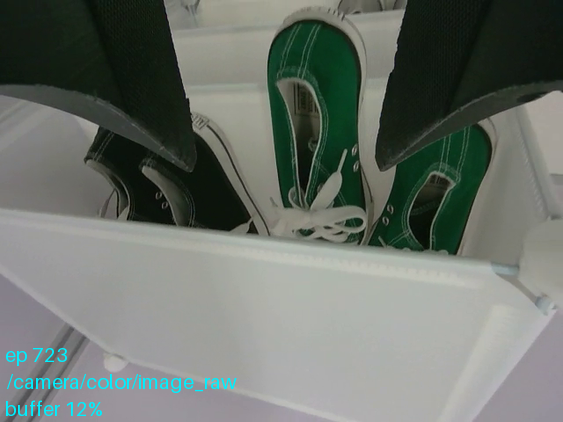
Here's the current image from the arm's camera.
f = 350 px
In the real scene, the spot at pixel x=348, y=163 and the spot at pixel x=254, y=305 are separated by 12 centimeters, point to point.
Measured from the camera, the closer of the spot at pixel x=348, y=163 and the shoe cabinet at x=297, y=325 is the shoe cabinet at x=297, y=325.
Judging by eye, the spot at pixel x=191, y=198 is 33 centimeters from the camera.
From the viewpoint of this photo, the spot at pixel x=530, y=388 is 42 centimeters away.
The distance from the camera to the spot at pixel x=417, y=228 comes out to 28 centimeters.
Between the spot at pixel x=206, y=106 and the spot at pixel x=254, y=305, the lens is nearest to the spot at pixel x=254, y=305.
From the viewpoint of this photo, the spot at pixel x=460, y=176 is 22 centimeters away.
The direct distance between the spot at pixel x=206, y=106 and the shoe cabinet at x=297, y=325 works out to 21 centimeters.
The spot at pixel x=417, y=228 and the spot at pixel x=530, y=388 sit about 31 centimeters from each other.
